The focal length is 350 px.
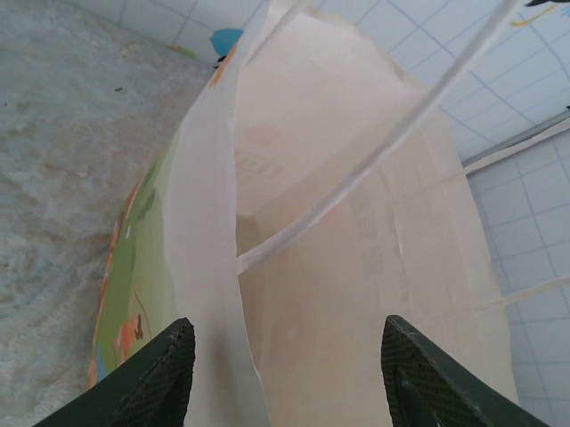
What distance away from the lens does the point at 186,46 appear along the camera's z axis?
0.48 meters

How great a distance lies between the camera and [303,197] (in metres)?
0.31

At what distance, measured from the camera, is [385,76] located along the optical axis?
20.9cm

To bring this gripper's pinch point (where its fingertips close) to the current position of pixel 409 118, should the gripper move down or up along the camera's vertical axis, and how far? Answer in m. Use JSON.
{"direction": "up", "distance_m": 0.096}

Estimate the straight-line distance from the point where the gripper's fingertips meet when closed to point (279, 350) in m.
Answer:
0.25

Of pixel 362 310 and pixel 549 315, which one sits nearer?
pixel 362 310

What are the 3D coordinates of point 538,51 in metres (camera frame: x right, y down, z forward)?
(0.402, -0.259, 0.546)

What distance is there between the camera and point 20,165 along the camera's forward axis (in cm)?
30.3

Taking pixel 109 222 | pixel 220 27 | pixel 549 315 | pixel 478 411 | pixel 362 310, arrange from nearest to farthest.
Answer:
pixel 478 411
pixel 362 310
pixel 109 222
pixel 220 27
pixel 549 315

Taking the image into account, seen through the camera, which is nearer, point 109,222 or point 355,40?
point 355,40

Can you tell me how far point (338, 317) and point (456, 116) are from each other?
0.56m

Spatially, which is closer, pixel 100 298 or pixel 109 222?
pixel 100 298

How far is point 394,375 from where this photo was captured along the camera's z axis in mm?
85

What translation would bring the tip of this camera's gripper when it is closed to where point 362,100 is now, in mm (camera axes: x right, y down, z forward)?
(50, -108, 132)

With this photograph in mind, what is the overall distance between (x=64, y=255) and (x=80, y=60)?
219 mm

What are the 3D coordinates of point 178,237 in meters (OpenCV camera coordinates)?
(-0.043, 0.009, 0.141)

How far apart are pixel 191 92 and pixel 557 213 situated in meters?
0.73

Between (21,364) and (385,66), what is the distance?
327 millimetres

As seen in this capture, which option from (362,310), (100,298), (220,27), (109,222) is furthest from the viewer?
(220,27)

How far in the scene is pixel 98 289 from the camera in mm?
304

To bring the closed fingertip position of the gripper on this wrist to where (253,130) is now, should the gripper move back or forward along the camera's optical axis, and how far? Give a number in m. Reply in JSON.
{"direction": "forward", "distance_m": 0.156}

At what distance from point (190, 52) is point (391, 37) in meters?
0.29

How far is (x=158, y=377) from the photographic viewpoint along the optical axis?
70mm

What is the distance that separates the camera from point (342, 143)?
0.27 meters

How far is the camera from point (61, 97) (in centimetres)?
34.7

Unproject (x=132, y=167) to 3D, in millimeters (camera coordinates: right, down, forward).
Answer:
(-159, -50, 365)

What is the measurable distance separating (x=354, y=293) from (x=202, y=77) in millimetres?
353
